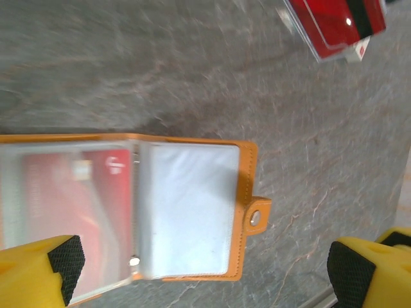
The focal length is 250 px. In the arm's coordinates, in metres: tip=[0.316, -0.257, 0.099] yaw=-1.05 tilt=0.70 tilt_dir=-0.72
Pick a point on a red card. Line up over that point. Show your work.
Red card: pixel (70, 199)
Where the gripper would land: (126, 189)
Offset right in the image ≈ -0.031 m
Offset up in the image ≈ 0.003 m
Image right, in the arm's axes = (cos(yaw), sin(yaw)) = (cos(-1.05), sin(-1.05)) = (0.498, -0.867)
Image up, in the arm's axes = (-sin(yaw), cos(yaw)) = (0.867, 0.498)
Move = offset right · image right + offset up · image up = -0.031 · (0.498, -0.867) + 0.003 · (0.867, 0.498) = (-0.013, 0.028) m
Target = tip + move = (0.316, -0.257) + (-0.013, 0.028) = (0.303, -0.229) m
Length of the move = √((-0.013)² + 0.028²) = 0.031 m
Lined up already (within 0.02 m)? 0.031 ≥ 0.02, so no
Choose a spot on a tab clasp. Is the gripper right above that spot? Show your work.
Tab clasp: pixel (257, 216)
Where the gripper would land: (126, 189)
Offset right in the image ≈ 0.065 m
Offset up in the image ≈ -0.021 m
Image right, in the arm's axes = (cos(yaw), sin(yaw)) = (cos(-1.05), sin(-1.05)) = (0.498, -0.867)
Image up, in the arm's axes = (-sin(yaw), cos(yaw)) = (0.867, 0.498)
Move = offset right · image right + offset up · image up = 0.065 · (0.498, -0.867) + (-0.021) · (0.867, 0.498) = (0.014, -0.067) m
Target = tip + move = (0.316, -0.257) + (0.014, -0.067) = (0.330, -0.324) m
Length of the move = √(0.014² + (-0.067)²) = 0.068 m
Lined up (within 0.02 m)? 0.068 ≥ 0.02, so no
